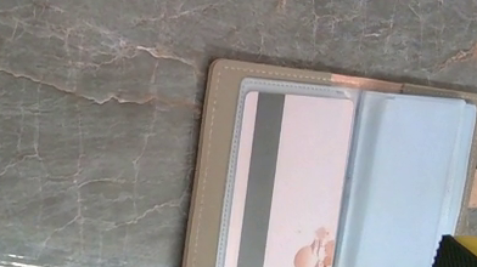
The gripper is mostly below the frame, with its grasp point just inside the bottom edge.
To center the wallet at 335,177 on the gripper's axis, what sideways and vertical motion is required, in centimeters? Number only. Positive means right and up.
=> (+6.1, -6.1)
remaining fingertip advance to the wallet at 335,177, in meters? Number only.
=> 0.106
